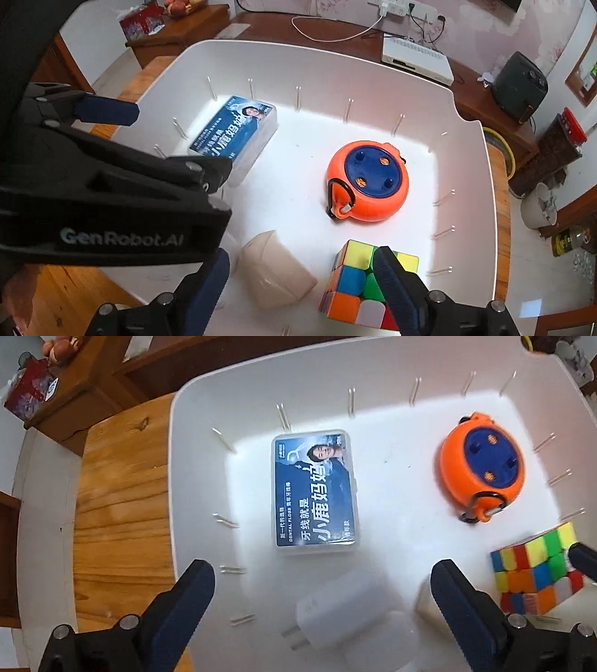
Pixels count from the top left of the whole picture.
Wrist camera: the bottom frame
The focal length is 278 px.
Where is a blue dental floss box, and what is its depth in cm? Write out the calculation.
Location: (315, 493)
Edge pixels: (309, 433), (316, 549)
Span in the image = √((316 − 309)² + (549 − 433)²) = 116 px
Actual span ≈ 8.2 cm
Distance = focal length × actual span ÷ span in the image = 278 × 8.2 ÷ 116 = 19.7 cm
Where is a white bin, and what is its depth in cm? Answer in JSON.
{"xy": [193, 464], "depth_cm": 16.8}
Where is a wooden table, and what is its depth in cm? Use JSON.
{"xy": [116, 536], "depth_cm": 22.2}
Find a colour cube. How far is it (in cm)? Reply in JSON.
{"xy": [536, 568], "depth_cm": 13.5}
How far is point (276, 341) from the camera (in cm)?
83.8
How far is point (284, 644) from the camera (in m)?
0.183
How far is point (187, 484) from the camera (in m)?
0.155
